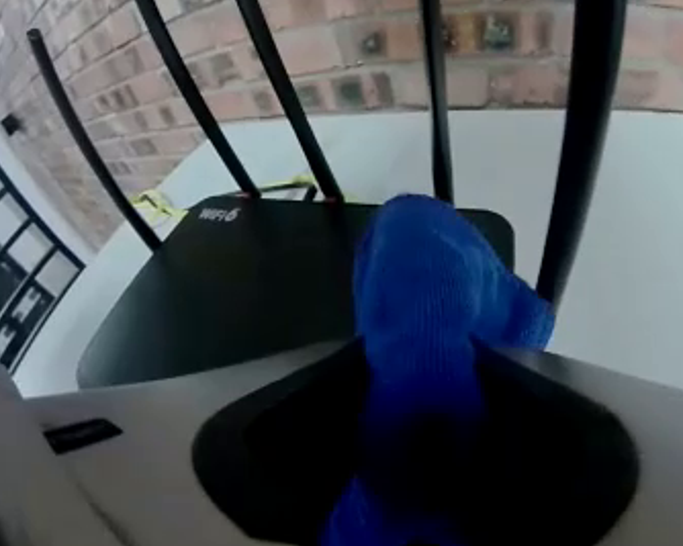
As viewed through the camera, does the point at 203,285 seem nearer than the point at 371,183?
Yes

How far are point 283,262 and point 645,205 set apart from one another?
0.275m

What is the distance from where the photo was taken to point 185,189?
15.64 inches

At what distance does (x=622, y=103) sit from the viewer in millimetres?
215

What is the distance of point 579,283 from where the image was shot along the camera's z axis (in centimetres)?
16.5

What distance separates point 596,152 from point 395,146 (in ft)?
0.896

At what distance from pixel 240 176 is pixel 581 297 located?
0.891 feet

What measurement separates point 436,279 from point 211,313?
0.473 feet

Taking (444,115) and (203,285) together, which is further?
(203,285)

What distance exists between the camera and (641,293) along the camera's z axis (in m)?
0.142

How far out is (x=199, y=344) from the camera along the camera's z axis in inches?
7.13

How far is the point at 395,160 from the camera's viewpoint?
0.978ft

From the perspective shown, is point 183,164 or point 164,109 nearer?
point 183,164

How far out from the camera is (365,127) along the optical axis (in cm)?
35.1

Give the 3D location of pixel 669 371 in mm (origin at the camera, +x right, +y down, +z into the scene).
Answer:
(173, 71, 116)

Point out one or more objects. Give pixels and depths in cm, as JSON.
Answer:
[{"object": "blue cloth", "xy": [426, 262], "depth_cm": 9.9}]

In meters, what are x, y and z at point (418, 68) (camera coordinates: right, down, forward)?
(0.080, -0.232, 0.292)

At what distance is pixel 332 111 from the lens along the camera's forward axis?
39.4cm
